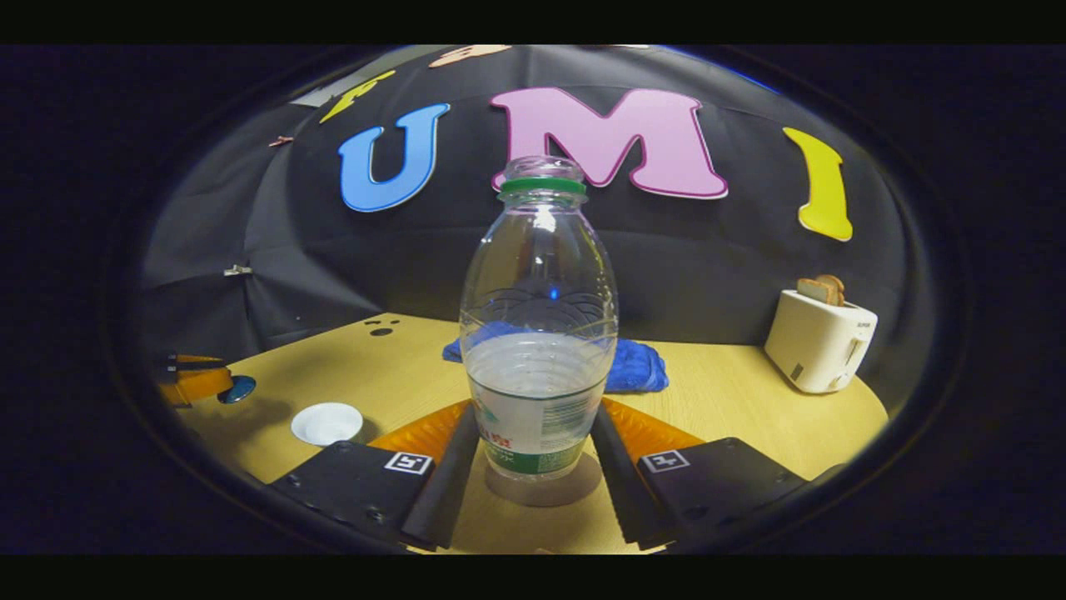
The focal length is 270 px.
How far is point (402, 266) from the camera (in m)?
0.511
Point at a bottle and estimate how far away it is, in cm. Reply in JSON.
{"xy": [538, 313], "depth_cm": 9.0}
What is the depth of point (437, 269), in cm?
52.8
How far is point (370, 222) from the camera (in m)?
0.459
